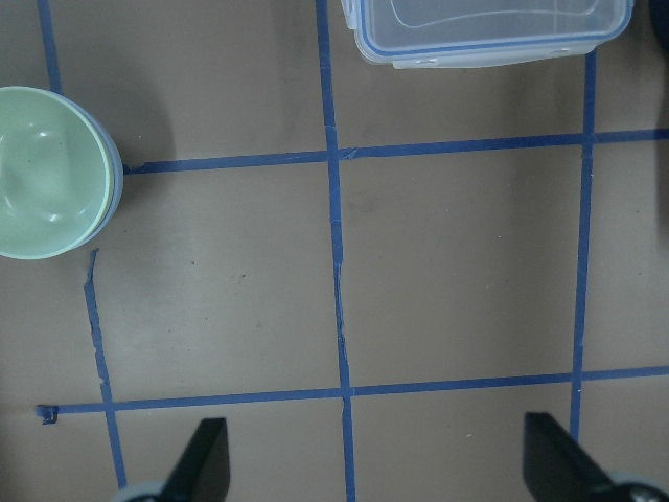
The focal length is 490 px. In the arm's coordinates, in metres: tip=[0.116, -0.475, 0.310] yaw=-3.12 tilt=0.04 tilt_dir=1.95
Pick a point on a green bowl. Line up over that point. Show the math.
Green bowl: pixel (56, 173)
Spot straight below the gripper: (347, 267)
Gap right in the picture ≈ -0.263 m
Gap up in the picture ≈ 0.096 m
Picture right, in the arm's axes = (cos(yaw), sin(yaw)) = (cos(-3.12), sin(-3.12)) = (-1.000, -0.022)
Picture up, in the arm's axes = (-sin(yaw), cos(yaw)) = (0.022, -1.000)
Move = gap right × picture right + gap up × picture up = -0.263 × (-1.000, -0.022) + 0.096 × (0.022, -1.000) = (0.265, -0.090) m
Target = tip + move = (0.116, -0.475) + (0.265, -0.090) = (0.381, -0.565) m
Distance to move = √(0.265² + (-0.090)²) = 0.280 m
Lined up already (within 0.02 m)? 0.280 ≥ 0.02, so no
